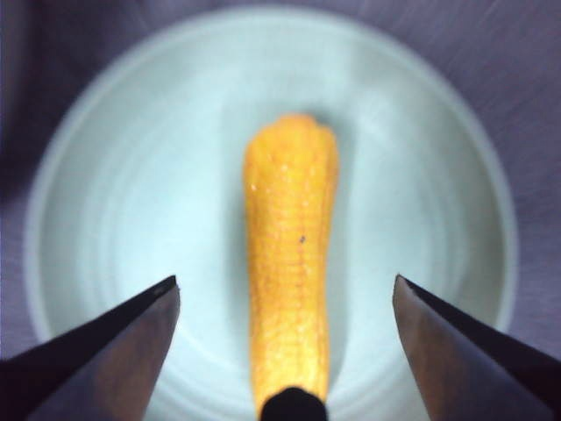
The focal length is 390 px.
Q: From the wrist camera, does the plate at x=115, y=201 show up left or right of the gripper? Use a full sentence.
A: In this image, the plate at x=115, y=201 sits on the gripper's left.
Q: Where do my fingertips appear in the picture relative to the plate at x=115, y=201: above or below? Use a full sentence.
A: The fingertips appear below the plate at x=115, y=201 in the picture.
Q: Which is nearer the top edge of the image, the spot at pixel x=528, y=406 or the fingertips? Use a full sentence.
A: The fingertips are nearer the top of the image than the spot at pixel x=528, y=406.
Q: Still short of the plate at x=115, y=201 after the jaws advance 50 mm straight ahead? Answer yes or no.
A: Yes.
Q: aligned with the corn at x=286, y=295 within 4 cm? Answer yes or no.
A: Yes.
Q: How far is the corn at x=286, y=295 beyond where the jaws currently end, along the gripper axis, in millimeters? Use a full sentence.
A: In the gripper's forward direction, the gap from the tips to the corn at x=286, y=295 measures 17 mm.
